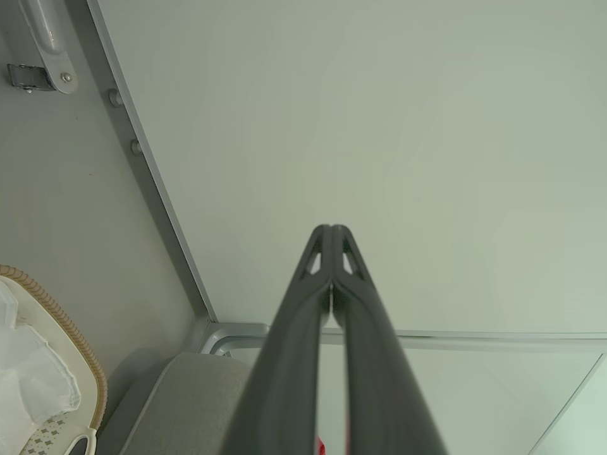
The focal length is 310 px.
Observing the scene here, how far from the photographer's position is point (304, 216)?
68.9cm

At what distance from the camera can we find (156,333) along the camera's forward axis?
775mm

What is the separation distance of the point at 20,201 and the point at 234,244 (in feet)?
1.308

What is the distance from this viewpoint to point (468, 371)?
0.913 metres

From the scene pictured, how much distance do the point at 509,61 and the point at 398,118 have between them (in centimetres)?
19.0

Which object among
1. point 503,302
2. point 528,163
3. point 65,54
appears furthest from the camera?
point 503,302

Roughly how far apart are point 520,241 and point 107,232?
34.11 inches

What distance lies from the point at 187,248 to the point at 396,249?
1.689 ft

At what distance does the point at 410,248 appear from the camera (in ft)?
2.271

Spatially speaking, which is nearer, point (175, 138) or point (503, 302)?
point (175, 138)

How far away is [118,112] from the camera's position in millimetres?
666

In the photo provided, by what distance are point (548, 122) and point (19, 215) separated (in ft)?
2.855

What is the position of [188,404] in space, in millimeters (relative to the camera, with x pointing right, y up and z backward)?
(-225, -349, -619)

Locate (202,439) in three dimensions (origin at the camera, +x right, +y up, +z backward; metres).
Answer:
(-0.179, -0.379, -0.558)

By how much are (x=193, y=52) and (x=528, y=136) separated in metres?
0.610

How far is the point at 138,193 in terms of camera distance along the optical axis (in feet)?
2.389

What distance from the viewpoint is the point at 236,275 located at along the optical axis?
2.688ft

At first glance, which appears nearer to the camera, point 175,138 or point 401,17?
point 401,17

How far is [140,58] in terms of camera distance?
1.808 feet

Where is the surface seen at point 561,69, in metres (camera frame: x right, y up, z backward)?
(0.412, 0.253, -0.441)

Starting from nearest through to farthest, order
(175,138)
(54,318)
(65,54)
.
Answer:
(54,318)
(65,54)
(175,138)

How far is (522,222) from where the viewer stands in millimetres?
603

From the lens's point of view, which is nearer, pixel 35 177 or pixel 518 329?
pixel 35 177
